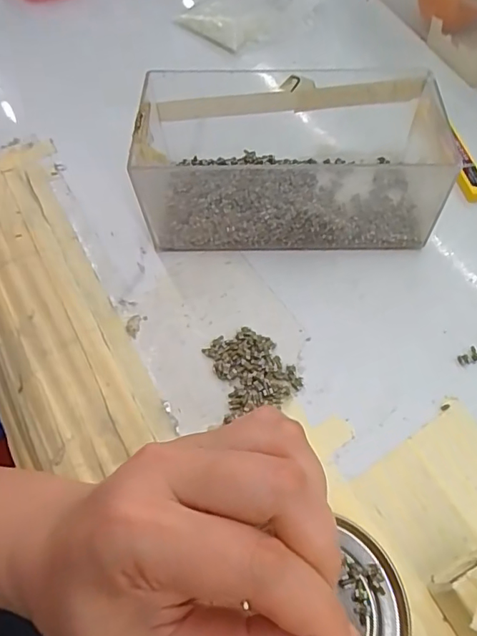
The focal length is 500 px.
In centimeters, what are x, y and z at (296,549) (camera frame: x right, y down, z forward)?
(1.7, 6.7, 14.8)

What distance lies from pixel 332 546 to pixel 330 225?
0.652ft

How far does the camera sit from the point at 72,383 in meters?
0.273

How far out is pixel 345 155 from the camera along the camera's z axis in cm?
35.9

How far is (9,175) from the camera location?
36.7 cm

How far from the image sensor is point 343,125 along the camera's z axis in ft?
1.106

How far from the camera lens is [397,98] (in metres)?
0.318

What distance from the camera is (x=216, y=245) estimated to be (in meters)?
0.321

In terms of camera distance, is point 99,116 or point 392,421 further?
point 99,116

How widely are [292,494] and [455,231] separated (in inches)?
9.46

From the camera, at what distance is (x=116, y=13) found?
1.695 ft

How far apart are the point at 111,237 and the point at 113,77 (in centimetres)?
29.1

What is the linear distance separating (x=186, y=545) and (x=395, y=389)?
0.531ft

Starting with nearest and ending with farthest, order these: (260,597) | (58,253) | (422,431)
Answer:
(260,597) < (422,431) < (58,253)

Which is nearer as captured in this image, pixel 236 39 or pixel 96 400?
pixel 96 400

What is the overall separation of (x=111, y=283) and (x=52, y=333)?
46mm

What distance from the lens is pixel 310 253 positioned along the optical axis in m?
0.322

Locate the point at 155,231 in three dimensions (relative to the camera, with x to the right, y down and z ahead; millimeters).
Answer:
(-51, -54, 314)

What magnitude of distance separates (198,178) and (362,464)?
21.1cm

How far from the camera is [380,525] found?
0.234 meters

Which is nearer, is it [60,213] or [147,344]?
[147,344]

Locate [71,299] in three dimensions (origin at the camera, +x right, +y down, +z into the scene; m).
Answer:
(-0.099, -0.011, 0.304)

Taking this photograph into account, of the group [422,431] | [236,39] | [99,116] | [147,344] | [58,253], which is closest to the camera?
[422,431]
